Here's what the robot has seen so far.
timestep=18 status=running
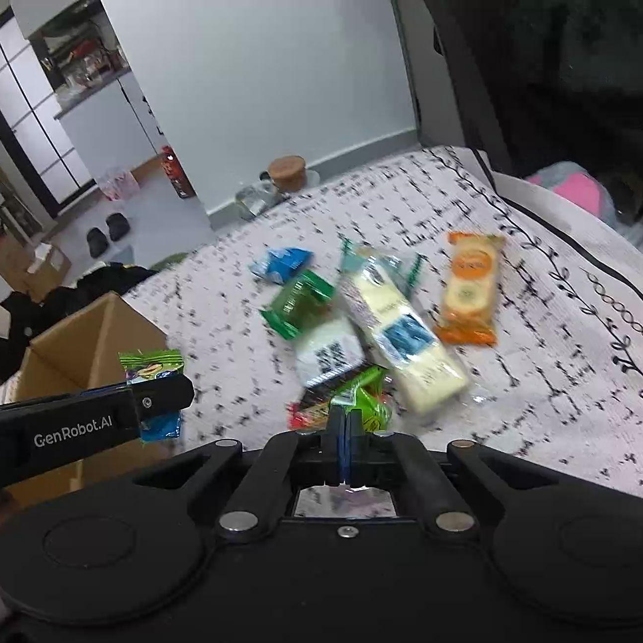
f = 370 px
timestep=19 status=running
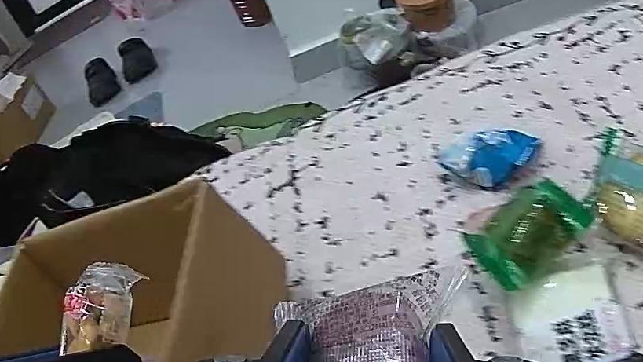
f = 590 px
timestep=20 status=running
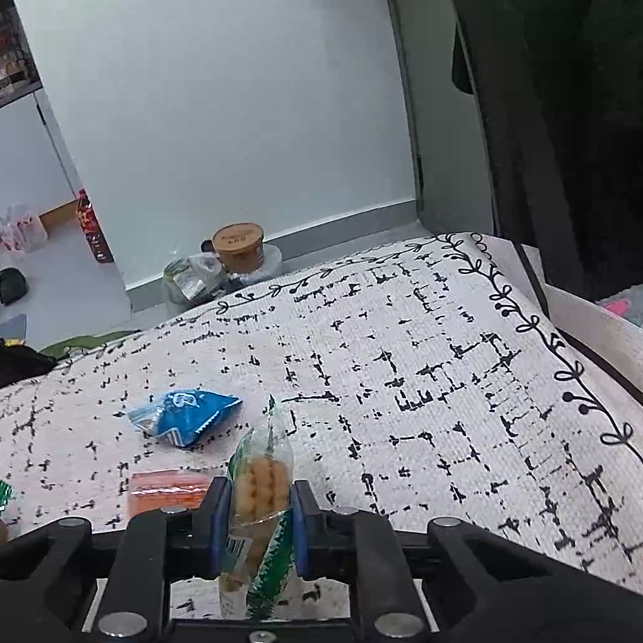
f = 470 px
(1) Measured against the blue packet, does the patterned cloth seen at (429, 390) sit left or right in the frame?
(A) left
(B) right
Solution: B
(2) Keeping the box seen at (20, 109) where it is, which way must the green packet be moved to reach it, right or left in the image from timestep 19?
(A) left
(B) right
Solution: A
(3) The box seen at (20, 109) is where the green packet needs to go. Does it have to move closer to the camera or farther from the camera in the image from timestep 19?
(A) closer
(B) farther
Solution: B
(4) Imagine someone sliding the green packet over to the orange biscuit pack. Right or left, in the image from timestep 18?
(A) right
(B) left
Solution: A
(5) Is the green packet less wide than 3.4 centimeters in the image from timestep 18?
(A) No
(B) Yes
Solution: A
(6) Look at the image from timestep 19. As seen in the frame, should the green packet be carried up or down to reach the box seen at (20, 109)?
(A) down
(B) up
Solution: B
